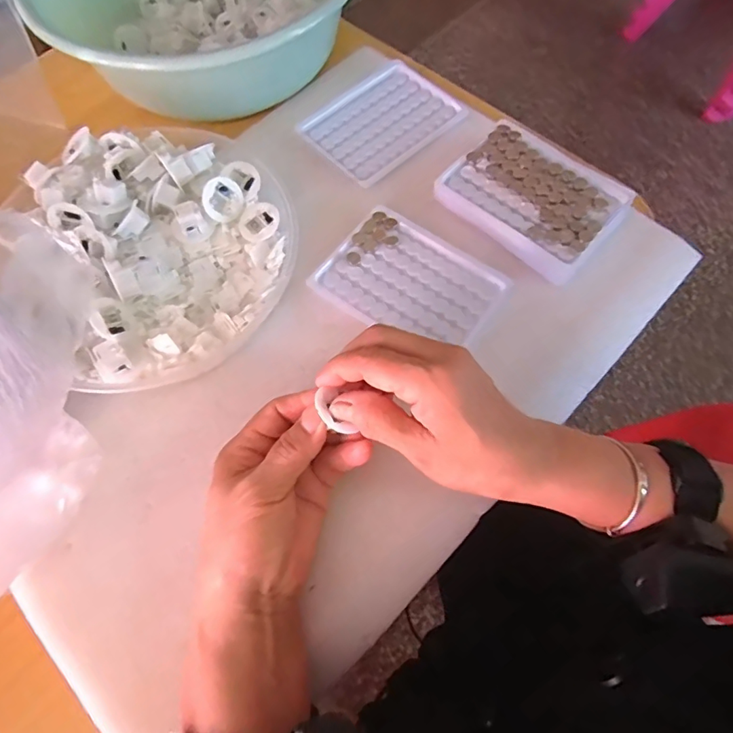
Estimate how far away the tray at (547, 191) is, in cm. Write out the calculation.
Edge pixels: (468, 152), (599, 245)
Actual size ≈ 12.9 cm
Size in pixels = √((599 - 468)² + (245 - 152)²) = 161 px
Focal length ≈ 490 px
Distance from the camera = focal length × actual size / size in pixels = 490 × 12.9 / 161 = 39.3 cm
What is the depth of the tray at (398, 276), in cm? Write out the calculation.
Edge pixels: (340, 244), (482, 327)
Actual size ≈ 12.7 cm
Size in pixels = √((482 - 340)² + (327 - 244)²) = 164 px
Distance from the camera = focal length × actual size / size in pixels = 490 × 12.7 / 164 = 37.9 cm
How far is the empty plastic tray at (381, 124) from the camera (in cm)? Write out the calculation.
Edge pixels: (328, 159), (431, 83)
Actual size ≈ 11.6 cm
Size in pixels = √((431 - 328)² + (159 - 83)²) = 128 px
Distance from the camera = focal length × actual size / size in pixels = 490 × 11.6 / 128 = 44.4 cm
